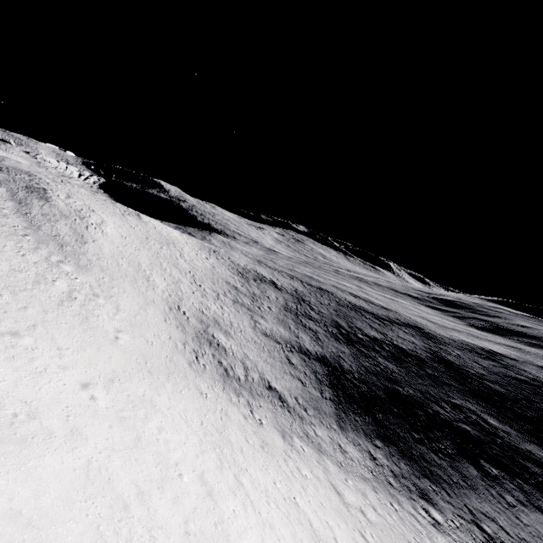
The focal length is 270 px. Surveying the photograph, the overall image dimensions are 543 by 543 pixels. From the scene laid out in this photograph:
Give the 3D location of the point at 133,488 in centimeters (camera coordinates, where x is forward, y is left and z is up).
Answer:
(1087, 552, -868)

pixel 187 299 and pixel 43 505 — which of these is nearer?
pixel 43 505

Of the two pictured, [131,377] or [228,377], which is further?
[228,377]

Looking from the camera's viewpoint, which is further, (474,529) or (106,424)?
(474,529)

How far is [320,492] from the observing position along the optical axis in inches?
793

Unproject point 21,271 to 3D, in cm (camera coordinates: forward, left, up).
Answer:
(2131, 1961, -3)

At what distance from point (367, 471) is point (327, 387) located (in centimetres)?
1214

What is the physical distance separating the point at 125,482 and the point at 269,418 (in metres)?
18.6

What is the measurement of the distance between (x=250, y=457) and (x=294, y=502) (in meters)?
4.03

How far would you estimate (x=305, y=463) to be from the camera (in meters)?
23.1

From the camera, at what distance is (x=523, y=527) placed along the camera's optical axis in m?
24.5

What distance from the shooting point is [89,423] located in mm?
12789

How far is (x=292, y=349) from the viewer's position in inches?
1690

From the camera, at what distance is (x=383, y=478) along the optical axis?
86.2 ft

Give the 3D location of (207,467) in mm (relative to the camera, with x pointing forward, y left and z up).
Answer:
(15602, 3681, -11287)

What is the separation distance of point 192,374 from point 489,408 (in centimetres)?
4724

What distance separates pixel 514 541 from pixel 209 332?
34.4 m

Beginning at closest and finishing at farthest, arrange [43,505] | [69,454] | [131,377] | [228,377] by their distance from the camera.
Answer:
1. [43,505]
2. [69,454]
3. [131,377]
4. [228,377]

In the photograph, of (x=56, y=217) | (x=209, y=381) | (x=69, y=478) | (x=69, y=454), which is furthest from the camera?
(x=56, y=217)

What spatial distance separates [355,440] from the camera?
100.0 feet

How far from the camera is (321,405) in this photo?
3391 cm

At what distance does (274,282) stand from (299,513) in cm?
5741

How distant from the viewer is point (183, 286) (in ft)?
137
